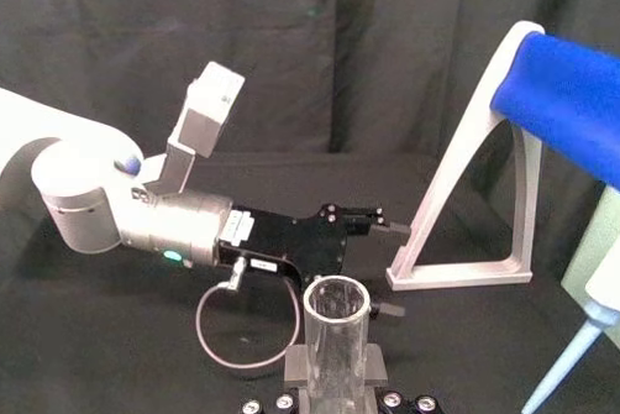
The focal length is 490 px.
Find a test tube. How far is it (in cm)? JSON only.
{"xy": [335, 299], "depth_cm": 13.2}
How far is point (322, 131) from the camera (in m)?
0.836
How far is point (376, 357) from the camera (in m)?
0.149
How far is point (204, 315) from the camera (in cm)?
47.7
